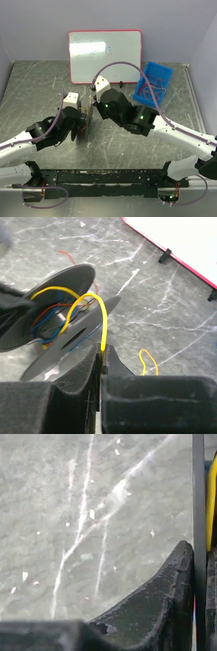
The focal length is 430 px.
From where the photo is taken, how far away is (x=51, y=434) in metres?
0.355

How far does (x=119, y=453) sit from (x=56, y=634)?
0.312m

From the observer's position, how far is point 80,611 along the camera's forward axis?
33.6cm

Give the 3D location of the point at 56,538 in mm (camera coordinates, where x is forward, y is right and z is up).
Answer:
(346, -37, 4)

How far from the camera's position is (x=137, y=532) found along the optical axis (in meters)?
0.331

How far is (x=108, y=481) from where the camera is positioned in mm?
340

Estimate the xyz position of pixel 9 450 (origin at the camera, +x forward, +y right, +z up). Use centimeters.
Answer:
(36.2, -7.5, 7.4)

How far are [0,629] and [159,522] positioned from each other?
293 mm

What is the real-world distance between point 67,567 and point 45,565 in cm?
1.7

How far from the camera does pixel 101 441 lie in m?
0.344

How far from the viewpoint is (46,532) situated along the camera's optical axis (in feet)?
1.142

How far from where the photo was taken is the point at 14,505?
1.171 ft

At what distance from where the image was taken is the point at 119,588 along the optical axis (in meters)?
0.330

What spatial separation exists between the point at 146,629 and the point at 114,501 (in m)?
0.262

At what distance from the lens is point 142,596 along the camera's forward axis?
10.0cm

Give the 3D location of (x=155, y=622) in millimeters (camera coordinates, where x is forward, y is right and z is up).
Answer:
(83, 9, -15)
